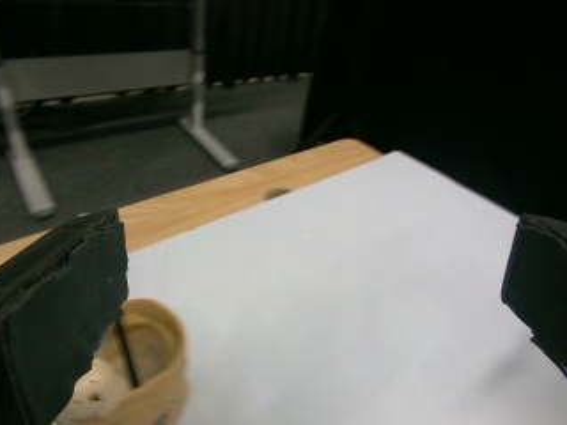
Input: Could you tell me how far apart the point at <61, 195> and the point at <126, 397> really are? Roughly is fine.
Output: 1.4 m.
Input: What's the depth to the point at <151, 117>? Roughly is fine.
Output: 1.9 m.
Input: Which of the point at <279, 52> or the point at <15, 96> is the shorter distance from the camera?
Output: The point at <15, 96>.
